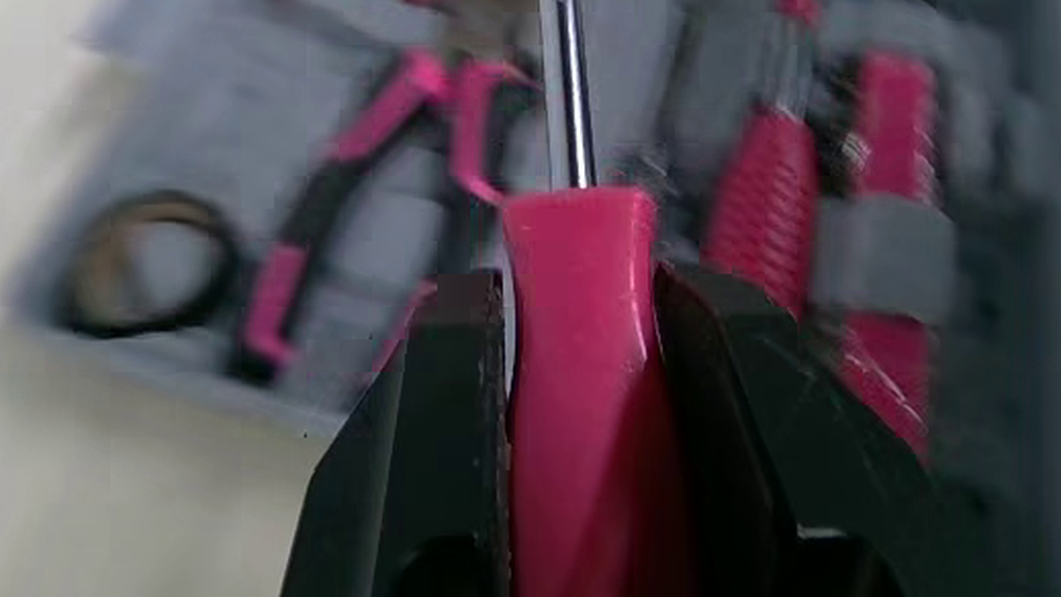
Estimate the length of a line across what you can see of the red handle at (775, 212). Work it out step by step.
Physical span ≈ 2.3 cm
Endpoints: (716, 204), (813, 218)
Span in pixels = √((813 - 716)² + (218 - 204)²) = 98 px
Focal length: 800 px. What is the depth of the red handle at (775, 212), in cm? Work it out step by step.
Distance from the camera = focal length · physical span / span in pixels = 800 · 2.3 / 98 = 18.8 cm
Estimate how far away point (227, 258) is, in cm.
19.4
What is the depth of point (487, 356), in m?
0.073
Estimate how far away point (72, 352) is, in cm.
19.2
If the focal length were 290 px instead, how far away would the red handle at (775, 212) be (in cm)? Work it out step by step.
Distance from the camera = focal length · physical span / span in pixels = 290 · 2.3 / 98 = 6.8 cm
